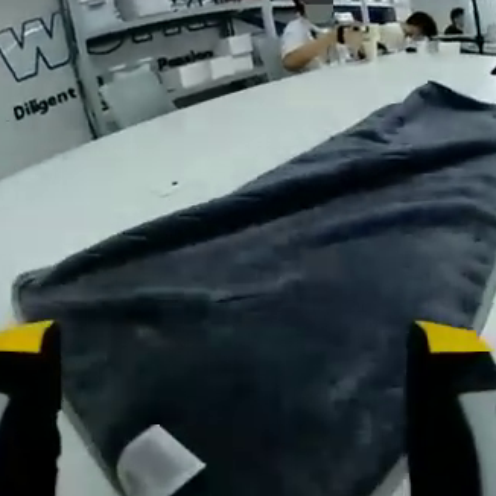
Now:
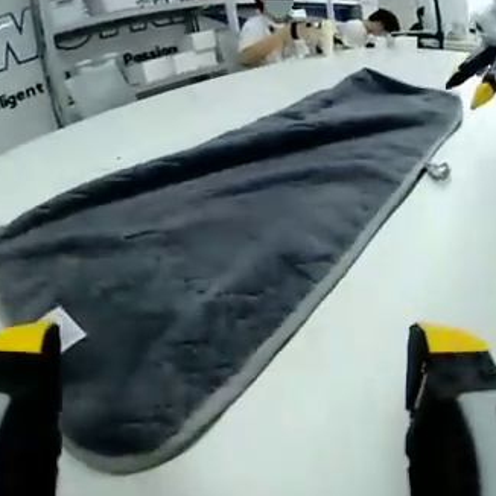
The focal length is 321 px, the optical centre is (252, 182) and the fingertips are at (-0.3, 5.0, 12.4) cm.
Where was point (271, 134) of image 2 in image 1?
[361, 163]
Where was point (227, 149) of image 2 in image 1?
[313, 181]
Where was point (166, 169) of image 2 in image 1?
[244, 206]
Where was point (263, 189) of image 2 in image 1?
[366, 235]
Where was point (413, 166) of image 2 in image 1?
out of view
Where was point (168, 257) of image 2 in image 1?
[276, 334]
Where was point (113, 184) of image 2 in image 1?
[180, 225]
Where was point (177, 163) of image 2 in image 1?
[257, 198]
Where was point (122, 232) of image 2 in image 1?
[209, 294]
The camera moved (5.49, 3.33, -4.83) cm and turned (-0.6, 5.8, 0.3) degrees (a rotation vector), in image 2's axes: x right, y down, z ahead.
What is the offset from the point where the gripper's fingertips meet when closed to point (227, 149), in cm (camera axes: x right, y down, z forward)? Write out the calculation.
In image 1: (313, 181)
Lens distortion: small
With the camera's turn undone = (313, 181) rotated by (0.6, -5.8, -0.3) degrees = (280, 177)
Disparity in x = 280 - 227 = 53 px
Pixels from centre = 280 - 252 = 28 px
Depth = (focal length * move right - pixels from centre * move ahead) / disparity = (321 * 5.49 - 28 * (-4.83)) / 53 = (1762.29 - (-135.24)) / 53 = 1897.53 / 53 = 35.8 cm
Right of the camera = (x - centre x) * depth / focal length = (227 - 252) * 35.8 / 321 = -2.8 cm
Down from the camera = (y - centre y) * depth / focal length = (149 - 182) * 35.8 / 321 = -3.7 cm
Offset = (right, down, depth) - fingertips = (-2.8, -3.7, 35.8) - (-0.3, 5.0, 12.4) = (-2.5, -8.7, 23.4) cm
Between the fingers? no
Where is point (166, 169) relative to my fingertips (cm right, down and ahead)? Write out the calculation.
In image 1: (244, 206)
Lens distortion: small
With the camera's turn undone = (244, 206) rotated by (0.6, -5.8, -0.3) degrees = (211, 203)
Disparity in x = 211 - 166 = 45 px
Pixels from centre = 211 - 252 = -41 px
Depth = (focal length * move right - pixels from centre * move ahead) / disparity = (321 * 5.49 - (-41) * (-4.83)) / 45 = (1762.29 - 198.03) / 45 = 1564.26 / 45 = 34.8 cm
Right of the camera ~ -9.5 cm
Down from the camera ~ -1.5 cm
Offset = (right, down, depth) - fingertips = (-9.5, -1.5, 34.8) - (-0.3, 5.0, 12.4) = (-9.2, -6.5, 22.4) cm
Between the fingers? no
